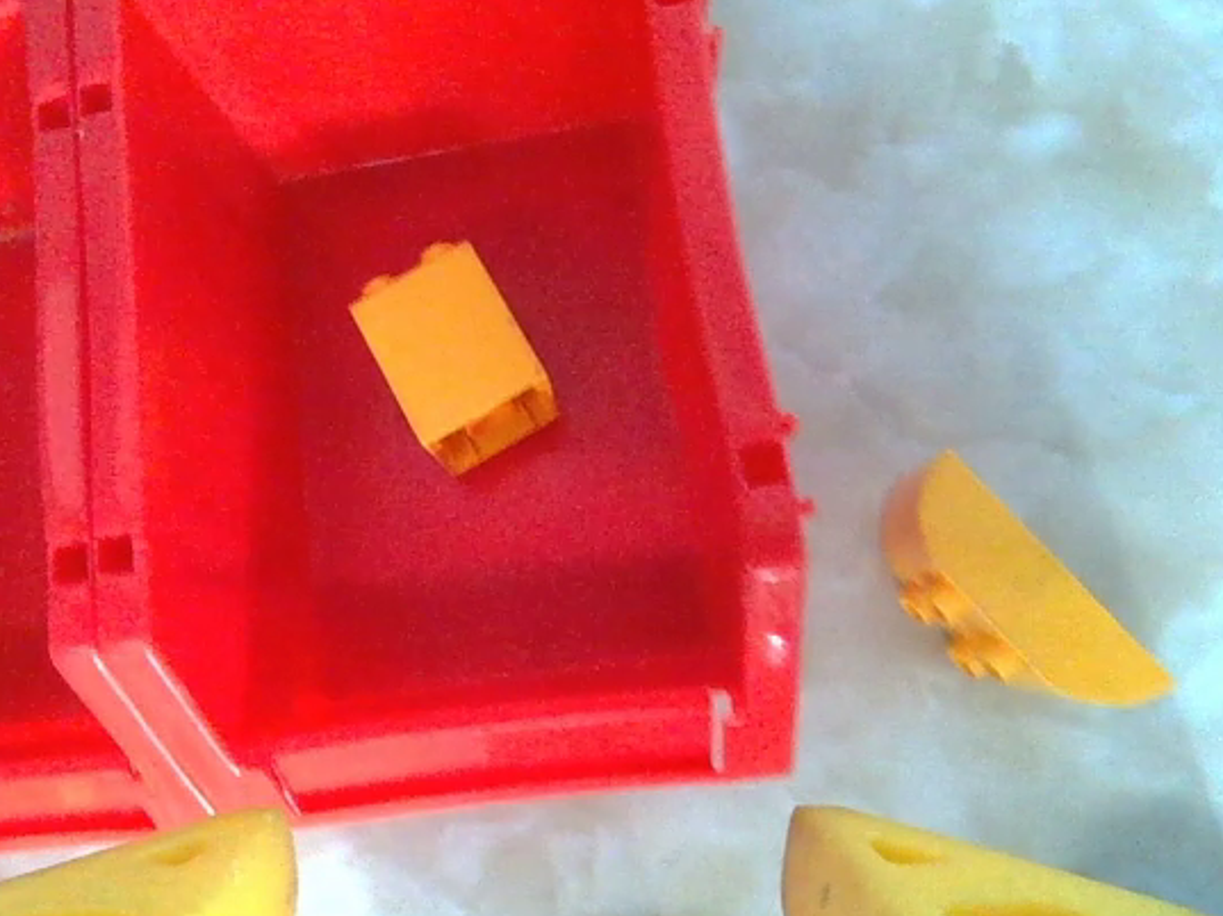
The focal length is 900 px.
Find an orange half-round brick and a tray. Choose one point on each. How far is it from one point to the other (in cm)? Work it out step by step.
Orange half-round brick: pixel (1014, 600), depth ≈ 18.2 cm
Tray: pixel (759, 527), depth ≈ 14.4 cm
Gap across the image ≈ 6.4 cm
Depth gap = 18.2 - 14.4 = 3.8 cm
Total distance = sqrt(gap across the image^2 + depth gap^2) = sqrt(6.4^2 + 3.8^2) = 7.4 cm
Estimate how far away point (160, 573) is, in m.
0.160
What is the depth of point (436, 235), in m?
0.240
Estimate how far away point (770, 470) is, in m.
0.146
